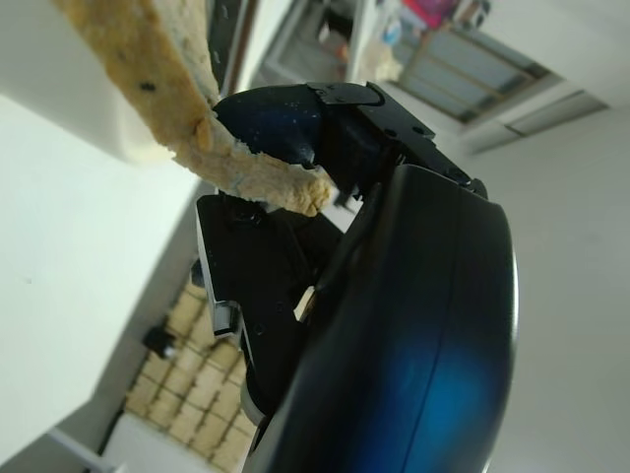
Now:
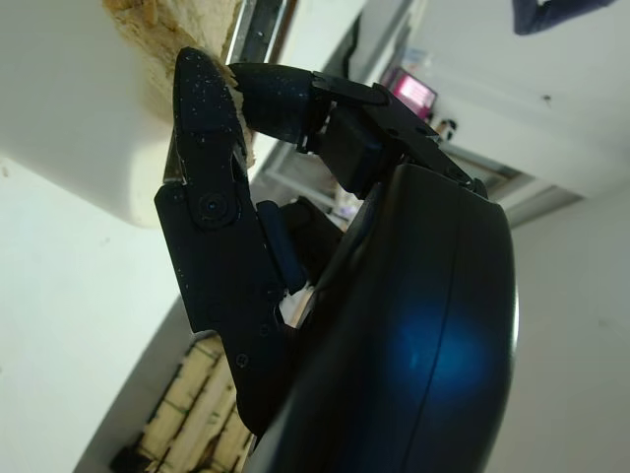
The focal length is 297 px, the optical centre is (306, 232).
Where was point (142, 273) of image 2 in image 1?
[145, 187]
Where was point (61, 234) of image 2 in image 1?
[58, 153]
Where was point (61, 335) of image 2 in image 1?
[79, 247]
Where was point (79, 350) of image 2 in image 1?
[98, 258]
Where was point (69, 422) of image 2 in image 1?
[100, 315]
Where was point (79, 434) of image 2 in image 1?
[111, 324]
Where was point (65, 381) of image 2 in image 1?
[91, 284]
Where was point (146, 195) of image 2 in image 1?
[136, 133]
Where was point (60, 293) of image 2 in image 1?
[70, 210]
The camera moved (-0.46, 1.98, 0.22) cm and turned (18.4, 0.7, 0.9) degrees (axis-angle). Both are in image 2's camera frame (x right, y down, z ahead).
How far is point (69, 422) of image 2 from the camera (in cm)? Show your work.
Same point in image 1: (100, 315)
Lens distortion: too large to triangulate
Depth ≈ 45.4 cm
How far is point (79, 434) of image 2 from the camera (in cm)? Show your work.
Same point in image 1: (111, 324)
Lens distortion: too large to triangulate
Depth ≈ 49.4 cm
